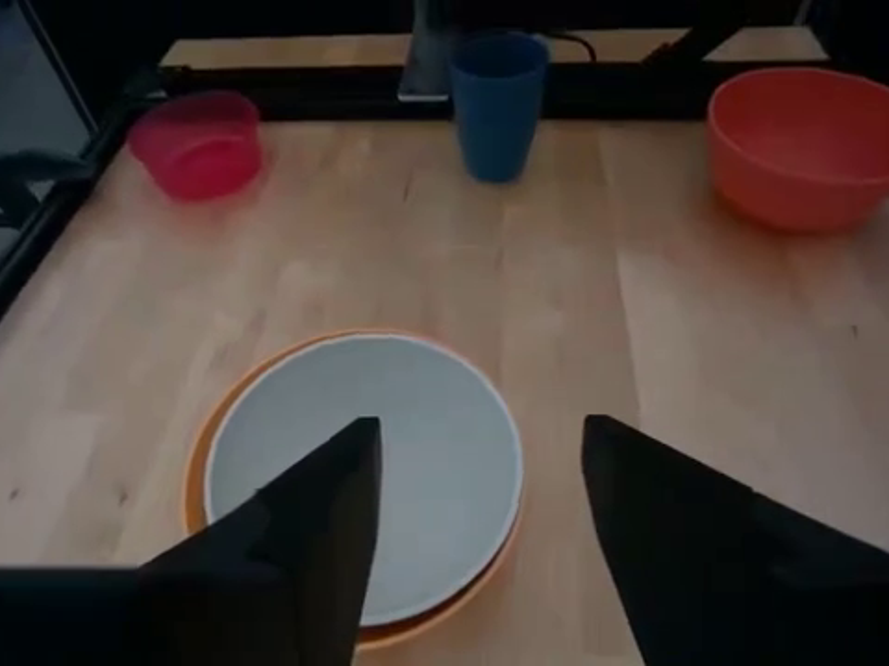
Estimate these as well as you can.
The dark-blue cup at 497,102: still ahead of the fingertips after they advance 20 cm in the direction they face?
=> yes
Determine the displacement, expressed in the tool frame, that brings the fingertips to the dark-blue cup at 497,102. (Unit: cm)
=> right 4.5, up 6.9, forward 40.0
